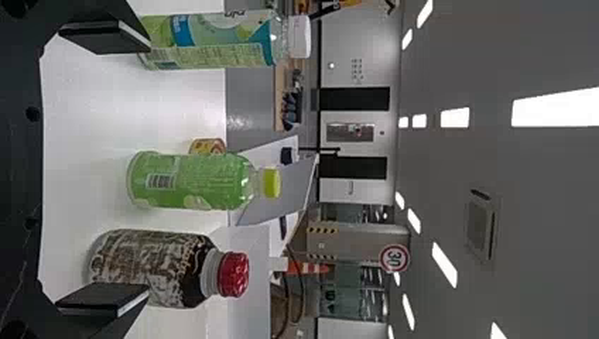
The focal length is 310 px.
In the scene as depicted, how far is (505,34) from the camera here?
3332 millimetres

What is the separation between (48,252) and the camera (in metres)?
0.23

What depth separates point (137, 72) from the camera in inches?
12.55

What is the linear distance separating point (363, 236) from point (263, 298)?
6.94 metres

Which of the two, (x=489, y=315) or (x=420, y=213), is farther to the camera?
(x=420, y=213)

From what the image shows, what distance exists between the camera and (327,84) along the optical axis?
910.5cm

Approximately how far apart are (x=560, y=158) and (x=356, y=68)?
703.6cm

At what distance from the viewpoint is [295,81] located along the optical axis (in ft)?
15.95

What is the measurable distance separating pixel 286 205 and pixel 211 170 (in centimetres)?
61.1

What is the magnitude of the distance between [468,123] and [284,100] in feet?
8.29

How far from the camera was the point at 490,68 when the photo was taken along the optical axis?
361.9 cm

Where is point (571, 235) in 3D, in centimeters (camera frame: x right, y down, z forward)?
(207.9, 51.3, 231.9)

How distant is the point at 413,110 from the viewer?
733.6cm

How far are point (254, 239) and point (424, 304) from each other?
6.15 meters

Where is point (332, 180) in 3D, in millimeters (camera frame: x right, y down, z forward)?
(1022, 365, 9549)

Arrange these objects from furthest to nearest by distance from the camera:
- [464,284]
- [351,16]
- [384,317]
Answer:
1. [351,16]
2. [384,317]
3. [464,284]

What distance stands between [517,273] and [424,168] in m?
3.45

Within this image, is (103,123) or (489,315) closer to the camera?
(103,123)

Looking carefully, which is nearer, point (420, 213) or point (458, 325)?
point (458, 325)

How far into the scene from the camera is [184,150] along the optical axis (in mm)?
417

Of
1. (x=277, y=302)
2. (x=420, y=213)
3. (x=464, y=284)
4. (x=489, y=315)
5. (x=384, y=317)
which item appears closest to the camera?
(x=277, y=302)

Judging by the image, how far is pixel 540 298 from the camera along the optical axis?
102.73 inches

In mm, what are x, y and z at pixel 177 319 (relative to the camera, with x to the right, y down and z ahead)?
(-163, 202, 404)
